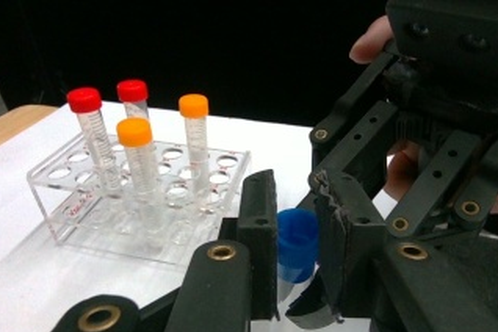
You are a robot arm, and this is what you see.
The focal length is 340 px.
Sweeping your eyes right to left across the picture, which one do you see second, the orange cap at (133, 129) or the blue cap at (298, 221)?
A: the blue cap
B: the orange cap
B: the orange cap
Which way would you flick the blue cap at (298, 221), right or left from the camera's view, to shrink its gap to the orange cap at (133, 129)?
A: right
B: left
B: left
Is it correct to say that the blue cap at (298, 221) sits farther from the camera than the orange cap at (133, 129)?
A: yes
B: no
B: no
